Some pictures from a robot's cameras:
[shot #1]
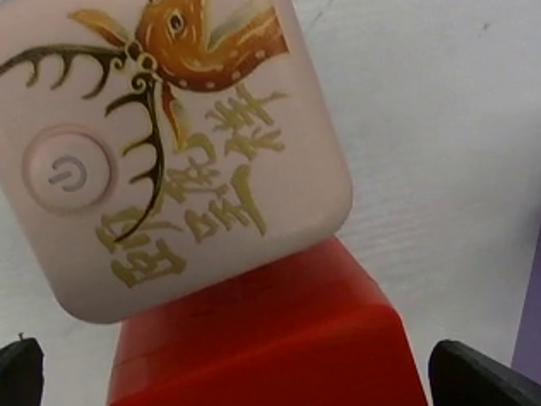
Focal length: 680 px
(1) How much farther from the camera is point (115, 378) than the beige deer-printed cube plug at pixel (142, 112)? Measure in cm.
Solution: About 2.3 centimetres
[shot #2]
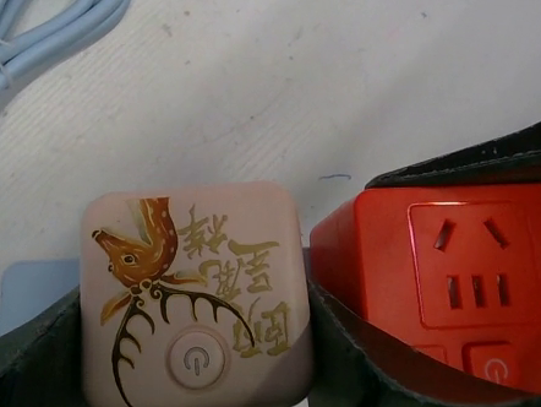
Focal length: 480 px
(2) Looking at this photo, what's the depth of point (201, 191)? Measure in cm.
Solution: About 12.0 centimetres
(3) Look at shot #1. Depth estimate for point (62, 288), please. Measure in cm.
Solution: About 11.4 centimetres
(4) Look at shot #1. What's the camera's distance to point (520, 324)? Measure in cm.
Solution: About 22.3 centimetres
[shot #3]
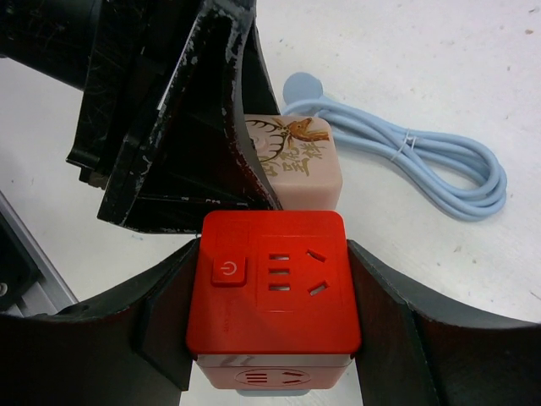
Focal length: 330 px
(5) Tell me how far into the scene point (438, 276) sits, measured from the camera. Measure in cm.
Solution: About 26.7 centimetres
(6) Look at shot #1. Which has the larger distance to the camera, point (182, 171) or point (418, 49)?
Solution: Point (418, 49)
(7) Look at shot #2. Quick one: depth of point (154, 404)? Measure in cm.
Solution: About 10.3 centimetres
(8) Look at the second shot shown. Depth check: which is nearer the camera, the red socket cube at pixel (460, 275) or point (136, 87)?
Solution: The red socket cube at pixel (460, 275)
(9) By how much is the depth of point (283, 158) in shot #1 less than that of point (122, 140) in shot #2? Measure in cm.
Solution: 13.2 centimetres
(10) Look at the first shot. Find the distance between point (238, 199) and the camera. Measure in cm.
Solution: About 11.4 centimetres
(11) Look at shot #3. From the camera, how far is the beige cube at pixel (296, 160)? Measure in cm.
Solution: About 15.9 centimetres
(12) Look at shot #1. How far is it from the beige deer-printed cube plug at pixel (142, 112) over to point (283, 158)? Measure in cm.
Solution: About 2.4 centimetres
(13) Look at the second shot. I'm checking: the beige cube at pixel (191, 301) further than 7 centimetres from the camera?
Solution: Yes
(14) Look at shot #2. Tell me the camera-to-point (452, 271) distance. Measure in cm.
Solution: About 12.1 centimetres
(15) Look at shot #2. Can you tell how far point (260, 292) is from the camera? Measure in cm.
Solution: About 11.3 centimetres
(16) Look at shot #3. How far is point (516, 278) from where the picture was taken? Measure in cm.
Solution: About 25.4 centimetres
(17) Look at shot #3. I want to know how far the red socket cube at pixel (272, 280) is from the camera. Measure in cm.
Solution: About 12.1 centimetres
